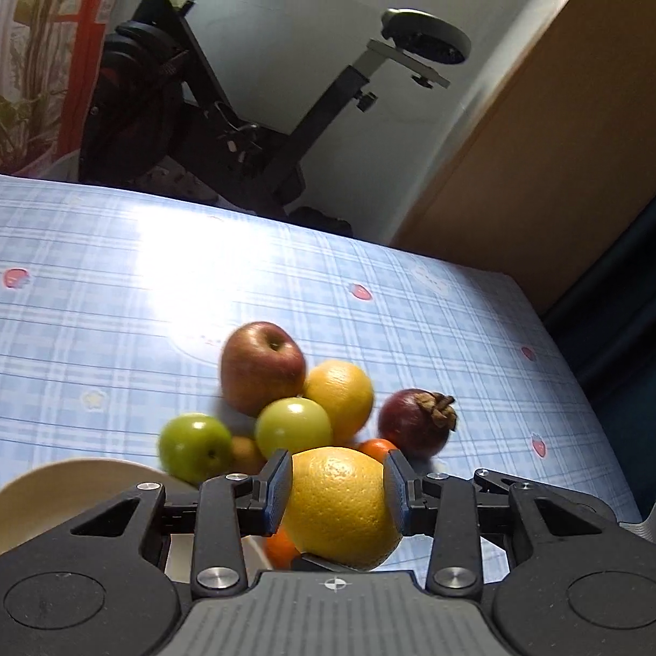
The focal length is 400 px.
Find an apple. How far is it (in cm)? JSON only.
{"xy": [262, 367], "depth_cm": 25.8}
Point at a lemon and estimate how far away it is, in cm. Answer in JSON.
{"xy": [337, 515], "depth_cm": 14.5}
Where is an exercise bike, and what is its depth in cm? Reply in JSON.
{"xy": [139, 119], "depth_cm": 85.9}
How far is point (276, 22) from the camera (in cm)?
86.1
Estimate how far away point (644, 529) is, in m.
0.143
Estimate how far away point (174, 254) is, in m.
0.359
